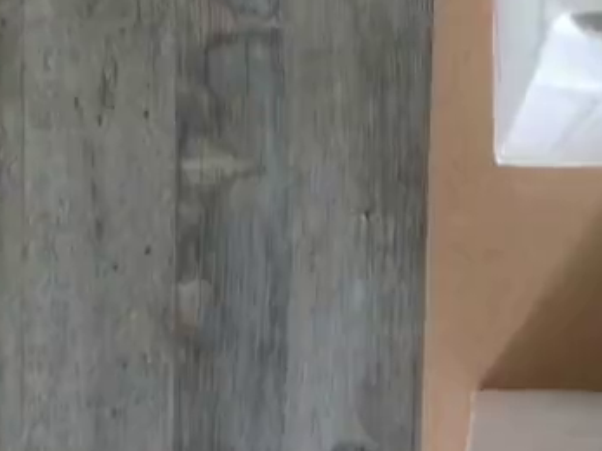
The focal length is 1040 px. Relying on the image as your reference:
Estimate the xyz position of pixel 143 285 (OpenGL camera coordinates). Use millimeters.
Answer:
(-57, -22, -384)

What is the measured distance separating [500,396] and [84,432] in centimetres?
16.9

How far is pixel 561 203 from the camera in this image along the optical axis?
0.30 m

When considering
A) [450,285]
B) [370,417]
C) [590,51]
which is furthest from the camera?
[370,417]

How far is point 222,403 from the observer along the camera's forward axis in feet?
1.24

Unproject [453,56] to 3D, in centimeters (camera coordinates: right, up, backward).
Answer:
(4.4, 4.9, -30.3)

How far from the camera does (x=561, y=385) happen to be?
29.4 centimetres

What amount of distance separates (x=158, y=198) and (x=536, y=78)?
0.24m

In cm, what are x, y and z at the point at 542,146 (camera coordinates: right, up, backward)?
(5.7, 1.9, -24.2)

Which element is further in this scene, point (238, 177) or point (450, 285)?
point (238, 177)

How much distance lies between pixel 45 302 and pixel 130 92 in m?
0.08

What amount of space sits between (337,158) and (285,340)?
6.8 centimetres

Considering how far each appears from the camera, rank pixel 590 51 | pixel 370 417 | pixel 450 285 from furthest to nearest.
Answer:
pixel 370 417, pixel 450 285, pixel 590 51

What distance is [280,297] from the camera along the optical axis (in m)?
0.38

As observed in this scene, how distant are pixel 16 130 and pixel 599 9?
12.01 inches

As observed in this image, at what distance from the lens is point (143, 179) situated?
386 millimetres

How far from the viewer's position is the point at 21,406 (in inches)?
15.26

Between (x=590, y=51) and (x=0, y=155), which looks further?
(x=0, y=155)

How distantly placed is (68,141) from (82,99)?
0.052ft

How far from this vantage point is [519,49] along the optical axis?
6.85 inches

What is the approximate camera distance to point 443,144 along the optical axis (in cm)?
30.3

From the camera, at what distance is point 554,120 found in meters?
0.20
